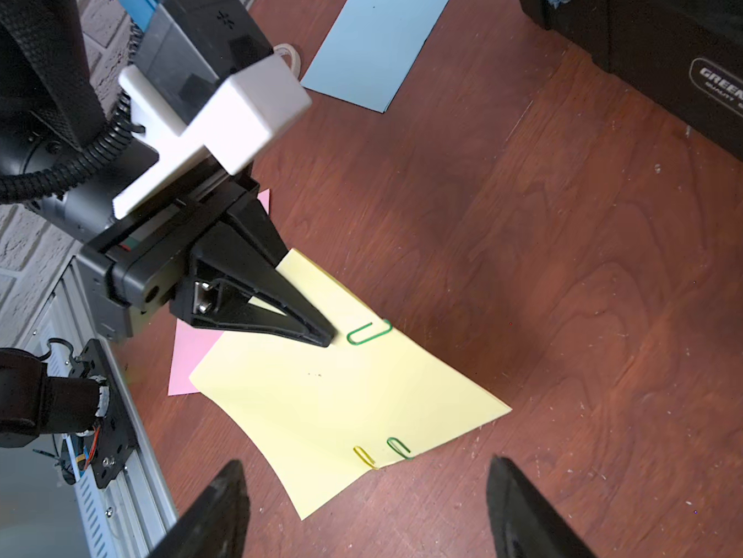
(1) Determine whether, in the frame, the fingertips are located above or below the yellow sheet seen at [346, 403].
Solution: below
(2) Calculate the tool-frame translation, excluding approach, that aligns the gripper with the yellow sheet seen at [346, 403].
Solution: left 2 cm, then down 9 cm
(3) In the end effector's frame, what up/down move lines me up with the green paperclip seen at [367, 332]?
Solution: down 3 cm
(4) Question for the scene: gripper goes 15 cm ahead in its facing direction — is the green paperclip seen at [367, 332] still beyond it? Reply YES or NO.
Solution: NO
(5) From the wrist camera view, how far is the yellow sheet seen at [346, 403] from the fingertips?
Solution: about 15 cm
